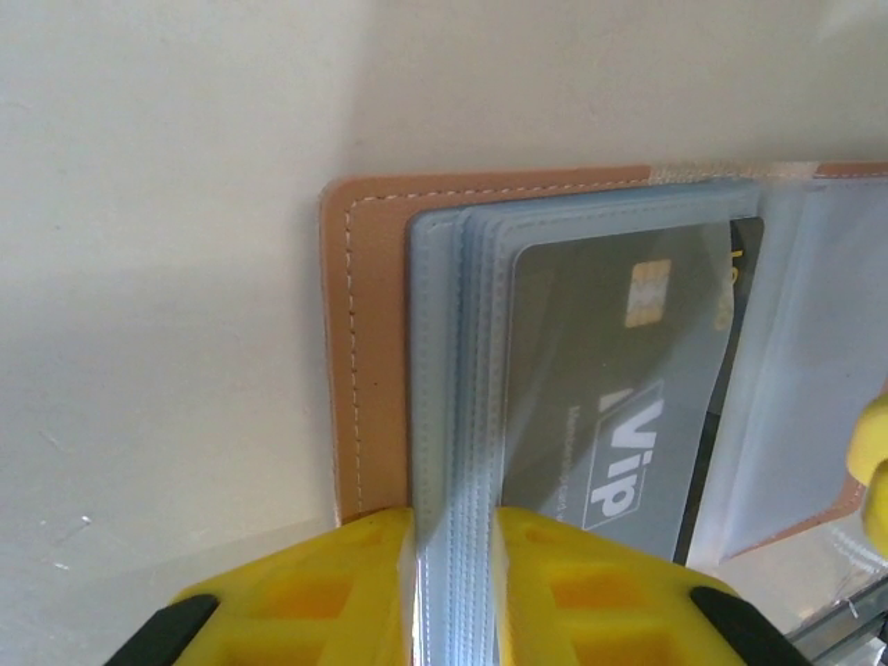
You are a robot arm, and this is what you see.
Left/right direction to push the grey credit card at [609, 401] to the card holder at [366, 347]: left.
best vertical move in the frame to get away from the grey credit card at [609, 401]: down
